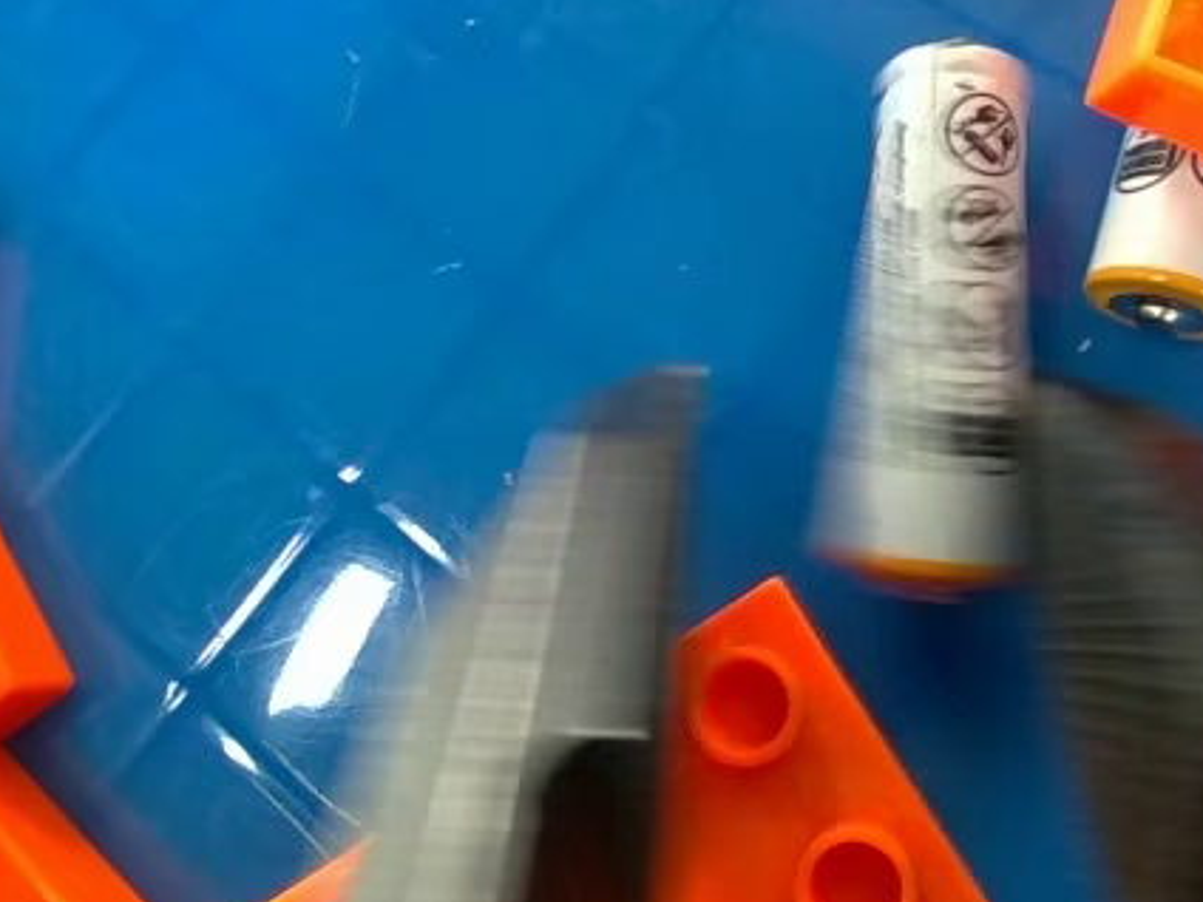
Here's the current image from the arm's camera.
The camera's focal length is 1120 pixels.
1. Set the gripper width for the battery @ column 932, row 347: how wide is it (millimeters)?
approximately 16 millimetres
2. Give me the longest visible dimension of the battery @ column 932, row 347. (in millimeters)
approximately 53 millimetres
3. Along the viewing direction, how far away is the battery @ column 932, row 347 (millimeters)?
approximately 103 millimetres
